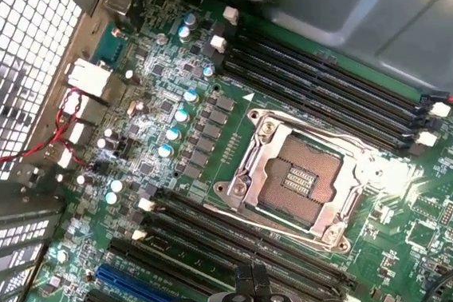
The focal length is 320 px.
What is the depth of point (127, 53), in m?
0.220
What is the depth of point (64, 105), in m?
0.194
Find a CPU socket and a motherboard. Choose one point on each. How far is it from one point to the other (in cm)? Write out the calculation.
CPU socket: at (300, 183), depth ≈ 21.4 cm
Motherboard: at (173, 143), depth ≈ 21.9 cm
Offset across the image ≈ 9.1 cm
Depth offset = 21.9 - 21.4 = 0.5 cm
Distance = √(offset across the image² + depth offset²) = √(9.1² + 0.5²) = 9.1 cm
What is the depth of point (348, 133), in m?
0.212
